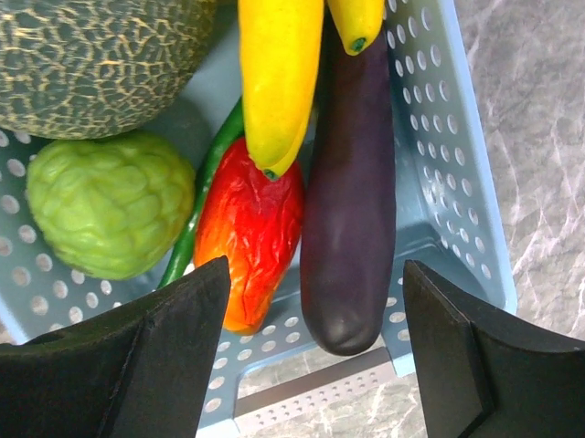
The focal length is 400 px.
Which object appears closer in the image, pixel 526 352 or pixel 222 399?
pixel 526 352

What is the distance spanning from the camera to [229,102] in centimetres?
22.9

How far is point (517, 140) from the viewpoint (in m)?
0.240

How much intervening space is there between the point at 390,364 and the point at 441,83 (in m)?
0.130

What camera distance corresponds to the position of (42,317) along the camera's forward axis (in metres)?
0.184

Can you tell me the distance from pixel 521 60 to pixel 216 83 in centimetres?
18.3

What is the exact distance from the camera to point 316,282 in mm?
187

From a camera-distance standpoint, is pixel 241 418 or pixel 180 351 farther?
pixel 241 418

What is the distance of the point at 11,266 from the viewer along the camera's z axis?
0.178 meters

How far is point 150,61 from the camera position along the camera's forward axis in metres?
0.139

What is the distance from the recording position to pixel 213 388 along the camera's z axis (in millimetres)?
215

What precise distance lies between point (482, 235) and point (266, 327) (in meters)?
0.141

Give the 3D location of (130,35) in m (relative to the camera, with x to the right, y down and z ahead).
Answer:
(-0.050, -0.057, 0.128)

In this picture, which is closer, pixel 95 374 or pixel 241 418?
pixel 95 374

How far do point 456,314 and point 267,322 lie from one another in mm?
181

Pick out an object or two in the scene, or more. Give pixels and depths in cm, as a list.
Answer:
- light-blue basket [449,136]: 17.5 cm

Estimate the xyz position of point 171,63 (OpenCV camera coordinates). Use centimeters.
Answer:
(-4.3, -5.6, 14.7)

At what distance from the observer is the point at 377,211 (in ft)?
0.615
